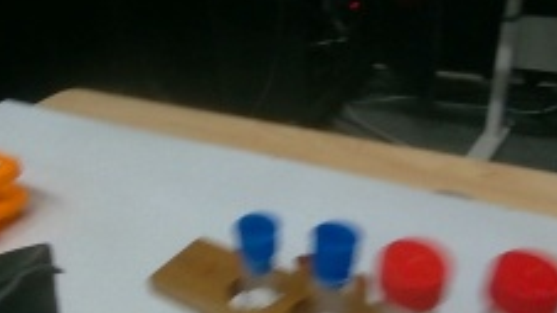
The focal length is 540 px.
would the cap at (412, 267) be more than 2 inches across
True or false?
False.

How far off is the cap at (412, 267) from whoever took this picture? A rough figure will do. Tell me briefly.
Close to 6 inches.

